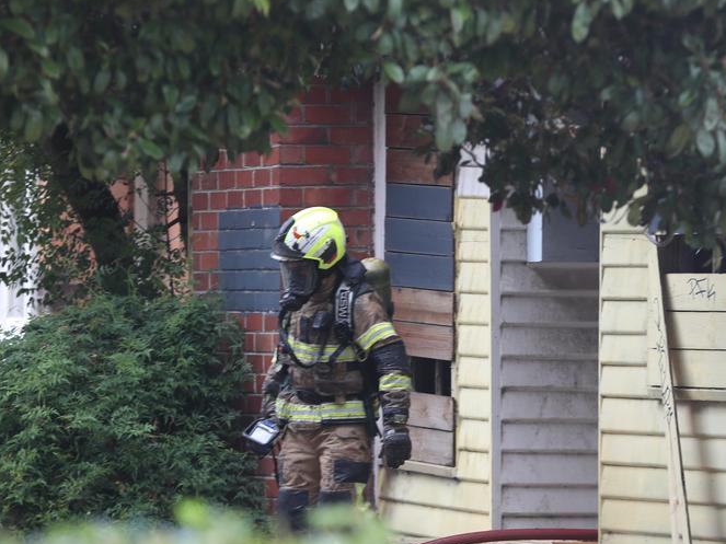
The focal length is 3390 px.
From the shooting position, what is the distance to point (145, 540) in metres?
6.13

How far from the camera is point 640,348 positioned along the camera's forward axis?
55.5 ft

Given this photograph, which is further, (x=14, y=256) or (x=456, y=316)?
(x=14, y=256)

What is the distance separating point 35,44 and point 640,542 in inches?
296

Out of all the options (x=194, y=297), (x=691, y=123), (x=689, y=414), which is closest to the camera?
(x=691, y=123)

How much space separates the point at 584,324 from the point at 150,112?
8271mm

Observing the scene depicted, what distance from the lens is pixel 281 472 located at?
58.1 feet

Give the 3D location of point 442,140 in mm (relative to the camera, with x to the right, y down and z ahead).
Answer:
(245, -402, 10388)

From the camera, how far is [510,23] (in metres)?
10.4

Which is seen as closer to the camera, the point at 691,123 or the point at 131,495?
the point at 691,123

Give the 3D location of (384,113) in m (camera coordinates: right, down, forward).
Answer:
(0.12, -0.90, 19.31)

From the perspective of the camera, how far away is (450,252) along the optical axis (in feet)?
61.2

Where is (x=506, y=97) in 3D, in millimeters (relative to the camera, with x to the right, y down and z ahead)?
(530, -644, 12548)

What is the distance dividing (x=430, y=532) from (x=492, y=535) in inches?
54.8

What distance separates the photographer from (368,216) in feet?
63.8

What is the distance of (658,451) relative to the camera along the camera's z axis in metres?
16.8

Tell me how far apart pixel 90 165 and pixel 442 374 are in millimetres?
8435

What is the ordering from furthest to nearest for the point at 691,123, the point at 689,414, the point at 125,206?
1. the point at 125,206
2. the point at 689,414
3. the point at 691,123

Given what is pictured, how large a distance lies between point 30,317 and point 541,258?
344cm

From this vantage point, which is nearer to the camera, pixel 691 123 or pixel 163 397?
pixel 691 123

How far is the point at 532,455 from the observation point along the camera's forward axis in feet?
60.7

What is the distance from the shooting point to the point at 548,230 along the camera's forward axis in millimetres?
18273

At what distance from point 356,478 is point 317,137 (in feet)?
9.59
